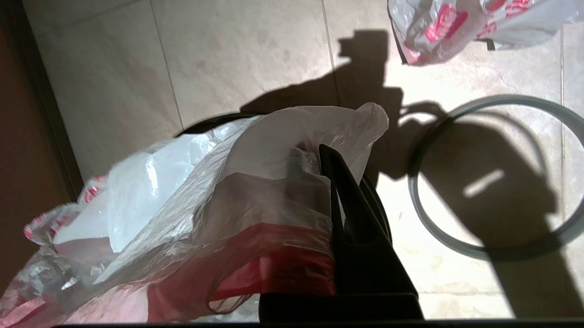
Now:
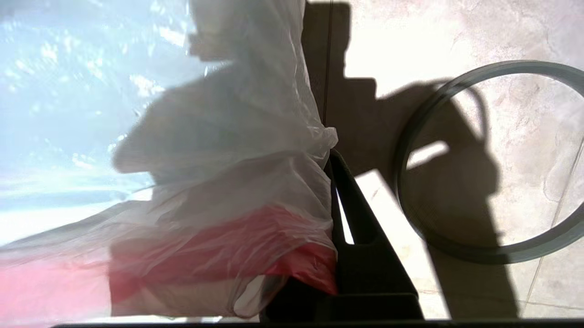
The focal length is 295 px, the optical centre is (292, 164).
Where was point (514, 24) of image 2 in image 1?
[472, 74]
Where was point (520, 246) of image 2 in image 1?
[540, 242]
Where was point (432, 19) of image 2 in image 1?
[410, 83]
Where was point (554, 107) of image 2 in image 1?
[527, 125]
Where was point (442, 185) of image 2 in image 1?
[453, 200]
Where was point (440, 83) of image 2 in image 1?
[429, 124]
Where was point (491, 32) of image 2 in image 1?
[457, 82]
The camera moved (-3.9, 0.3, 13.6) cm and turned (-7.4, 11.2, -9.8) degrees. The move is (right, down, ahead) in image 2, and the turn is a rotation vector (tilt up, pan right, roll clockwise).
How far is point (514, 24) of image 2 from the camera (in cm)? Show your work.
Same point in image 1: (472, 74)
Lens distortion: small
Without the rotation = (472, 74) rotated by (7.4, -11.2, 9.8) degrees = (421, 68)
Shift in x = 421 - 514 = -93 px
Pixels from centre = 421 - 292 = 129 px
Depth = (focal length × move right - pixels from centre × move ahead) / shift = (295 × (-3.9) - 129 × 13.6) / (-93) = (-1150.5 - 1754.4) / (-93) = -2904.9 / (-93) = 31.2 cm
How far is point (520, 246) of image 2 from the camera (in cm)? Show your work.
Same point in image 1: (540, 242)
Lens distortion: small
Without the rotation = (540, 242) rotated by (7.4, -11.2, 9.8) degrees = (439, 226)
Shift in x = 439 - 520 = -81 px
Pixels from centre = 439 - 292 = 147 px
Depth = (focal length × move right - pixels from centre × move ahead) / shift = (295 × (-3.9) - 147 × 13.6) / (-81) = (-1150.5 - 1999.2) / (-81) = -3149.7 / (-81) = 38.9 cm
